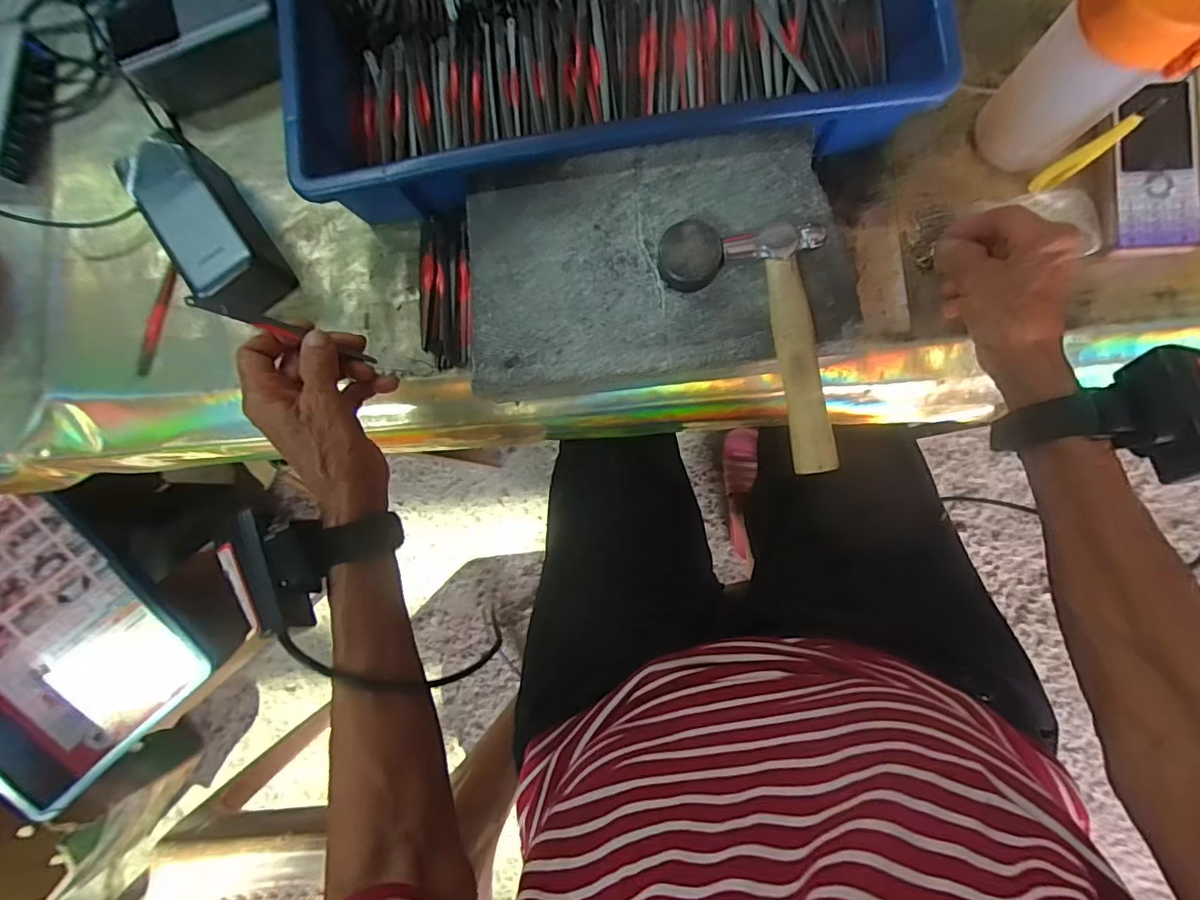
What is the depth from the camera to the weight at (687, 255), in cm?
32.4
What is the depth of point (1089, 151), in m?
0.323
